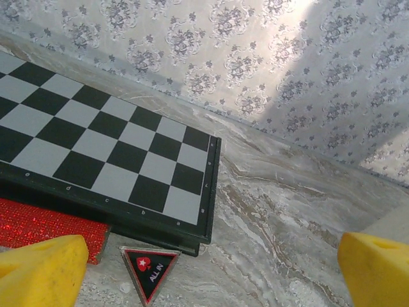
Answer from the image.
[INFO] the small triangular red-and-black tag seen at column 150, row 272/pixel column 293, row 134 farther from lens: pixel column 293, row 134
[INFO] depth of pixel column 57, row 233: 9 inches
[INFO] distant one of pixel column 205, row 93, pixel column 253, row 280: pixel column 205, row 93
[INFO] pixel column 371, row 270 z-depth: 3 inches
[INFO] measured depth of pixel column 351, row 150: 24 inches
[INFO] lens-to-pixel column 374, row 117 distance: 21 inches
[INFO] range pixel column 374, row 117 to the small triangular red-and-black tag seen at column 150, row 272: 21 inches
